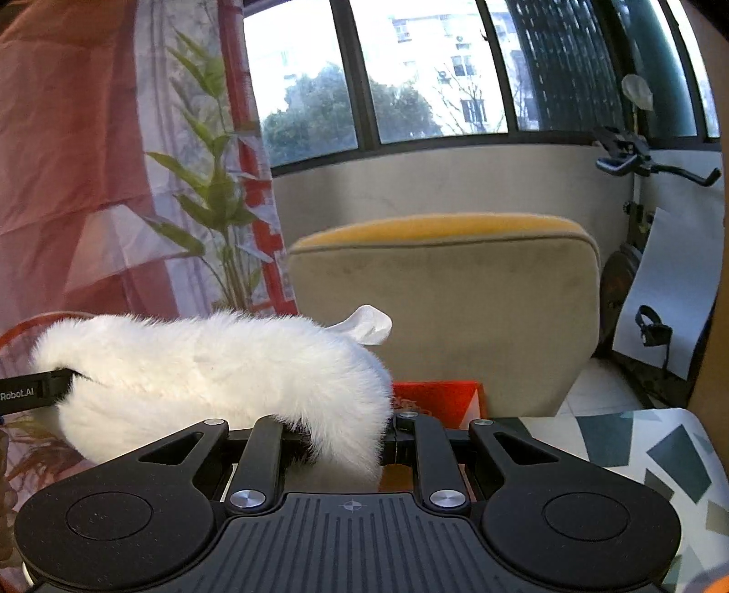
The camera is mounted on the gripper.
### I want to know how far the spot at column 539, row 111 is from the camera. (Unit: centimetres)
I'd estimate 128.2 cm.

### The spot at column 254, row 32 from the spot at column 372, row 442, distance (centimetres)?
229.7 cm

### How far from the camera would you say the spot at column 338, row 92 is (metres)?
Its depth is about 1.524 m.

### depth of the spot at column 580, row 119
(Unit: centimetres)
Looks like 122.0 cm.

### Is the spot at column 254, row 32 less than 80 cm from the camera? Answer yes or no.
No

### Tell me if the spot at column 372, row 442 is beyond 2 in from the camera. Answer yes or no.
Yes

